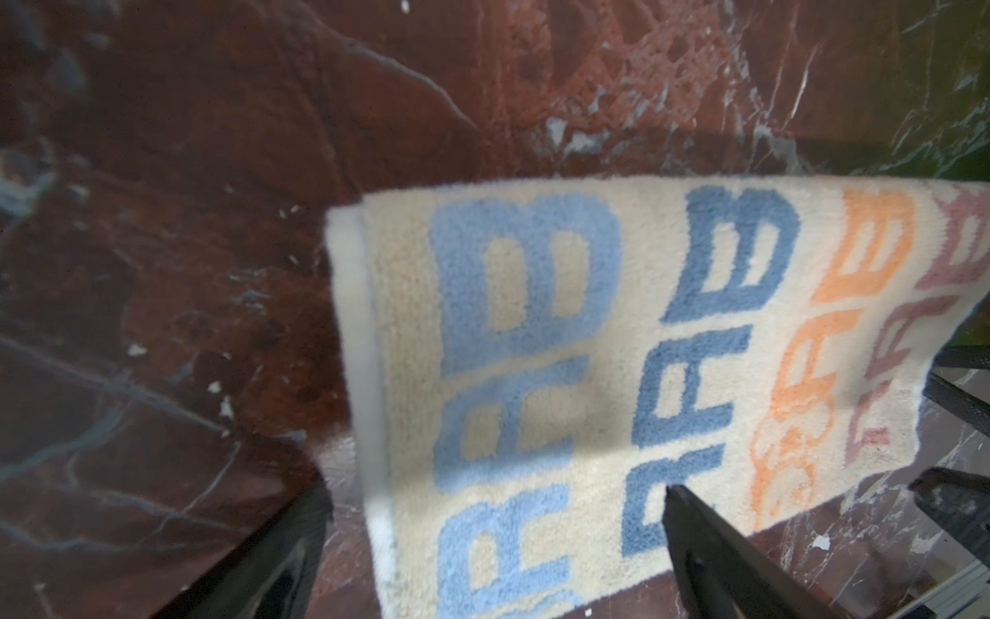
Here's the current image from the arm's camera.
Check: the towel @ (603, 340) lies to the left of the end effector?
nope
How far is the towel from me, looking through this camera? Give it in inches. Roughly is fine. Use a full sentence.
The depth of the towel is 4 inches.
